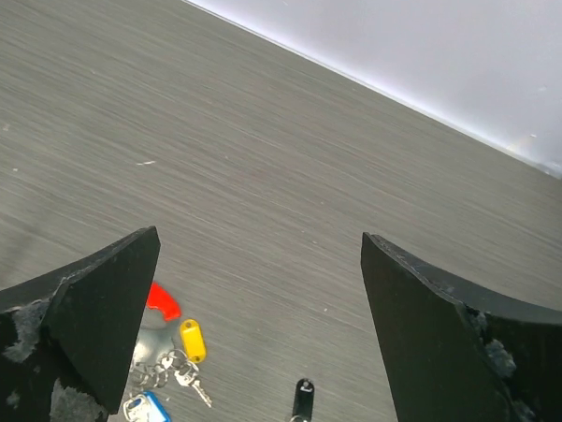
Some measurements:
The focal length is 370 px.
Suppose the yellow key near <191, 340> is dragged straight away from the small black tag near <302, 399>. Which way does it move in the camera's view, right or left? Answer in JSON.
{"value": "left"}
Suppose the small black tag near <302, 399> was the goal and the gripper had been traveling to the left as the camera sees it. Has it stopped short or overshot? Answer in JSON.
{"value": "overshot"}
